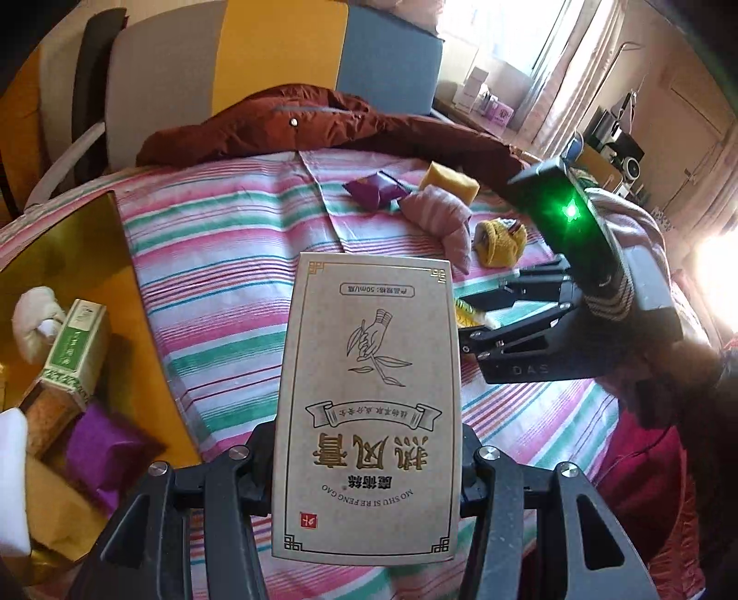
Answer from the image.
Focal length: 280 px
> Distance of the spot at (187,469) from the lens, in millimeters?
about 68 millimeters
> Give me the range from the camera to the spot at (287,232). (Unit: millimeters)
about 266 millimeters
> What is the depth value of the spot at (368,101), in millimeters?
about 717 millimeters
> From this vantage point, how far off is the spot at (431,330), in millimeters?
about 83 millimeters
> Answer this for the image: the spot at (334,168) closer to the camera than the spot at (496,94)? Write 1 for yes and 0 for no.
1
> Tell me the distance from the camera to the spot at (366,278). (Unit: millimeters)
about 89 millimeters
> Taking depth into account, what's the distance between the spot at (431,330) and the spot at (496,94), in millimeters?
about 1689 millimeters
